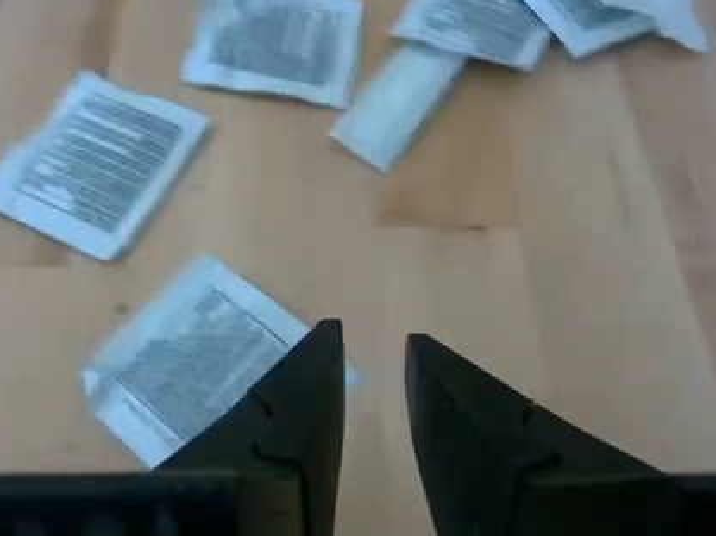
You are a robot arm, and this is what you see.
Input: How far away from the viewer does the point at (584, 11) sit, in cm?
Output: 20 centimeters
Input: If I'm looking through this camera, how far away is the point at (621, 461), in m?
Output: 0.06 meters
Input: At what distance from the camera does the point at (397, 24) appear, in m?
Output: 0.20 meters
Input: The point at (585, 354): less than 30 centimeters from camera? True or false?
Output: true
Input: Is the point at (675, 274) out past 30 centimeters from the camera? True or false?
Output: false
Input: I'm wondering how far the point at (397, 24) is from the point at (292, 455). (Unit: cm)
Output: 17 centimeters
